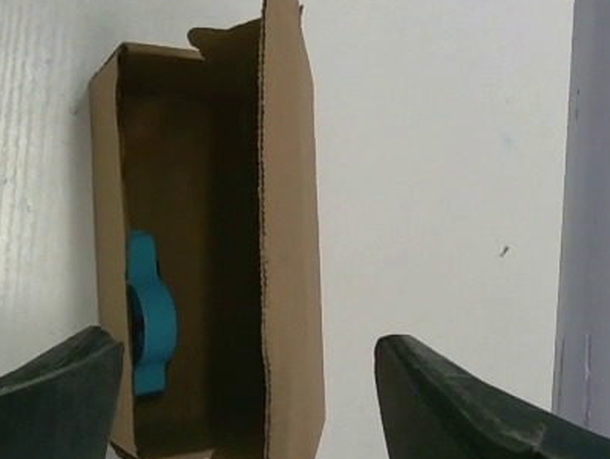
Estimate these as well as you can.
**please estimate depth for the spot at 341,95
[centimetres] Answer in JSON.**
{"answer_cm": 38.3}

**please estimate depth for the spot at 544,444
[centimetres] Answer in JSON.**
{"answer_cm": 7.7}

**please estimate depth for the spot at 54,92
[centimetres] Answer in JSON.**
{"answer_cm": 28.2}

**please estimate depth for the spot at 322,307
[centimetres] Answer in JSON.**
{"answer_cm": 36.6}

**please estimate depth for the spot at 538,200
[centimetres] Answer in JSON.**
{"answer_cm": 48.9}

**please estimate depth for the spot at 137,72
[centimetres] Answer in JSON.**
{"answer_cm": 27.8}

